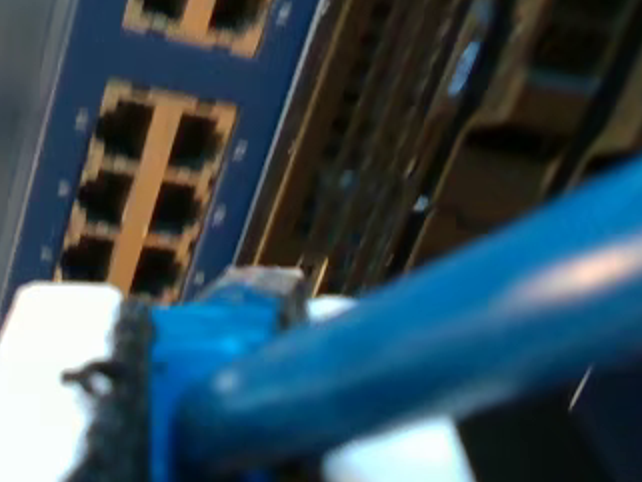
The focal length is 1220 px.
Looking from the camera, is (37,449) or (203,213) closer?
(37,449)

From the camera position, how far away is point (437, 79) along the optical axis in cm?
22.9

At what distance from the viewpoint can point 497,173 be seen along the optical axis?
24.4cm

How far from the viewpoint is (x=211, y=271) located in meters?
0.24

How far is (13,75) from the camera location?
0.24 meters

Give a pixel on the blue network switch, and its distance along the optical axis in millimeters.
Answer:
(175,113), 225 millimeters

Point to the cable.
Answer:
(553, 279)

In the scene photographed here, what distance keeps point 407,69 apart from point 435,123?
0.01 metres

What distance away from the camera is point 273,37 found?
22.5 cm

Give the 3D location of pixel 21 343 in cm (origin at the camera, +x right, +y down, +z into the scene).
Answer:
(-2.4, 0.8, 9.5)

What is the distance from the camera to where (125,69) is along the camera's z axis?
0.714 feet

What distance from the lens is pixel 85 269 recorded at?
0.23 meters

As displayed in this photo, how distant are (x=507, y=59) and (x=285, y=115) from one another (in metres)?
0.04

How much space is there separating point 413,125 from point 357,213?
2.0cm

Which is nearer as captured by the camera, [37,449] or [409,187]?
[37,449]

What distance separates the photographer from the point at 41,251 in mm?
229

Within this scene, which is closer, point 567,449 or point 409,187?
point 567,449

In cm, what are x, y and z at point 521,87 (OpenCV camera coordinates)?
(3.7, -2.8, 23.1)

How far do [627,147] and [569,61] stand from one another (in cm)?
2.4
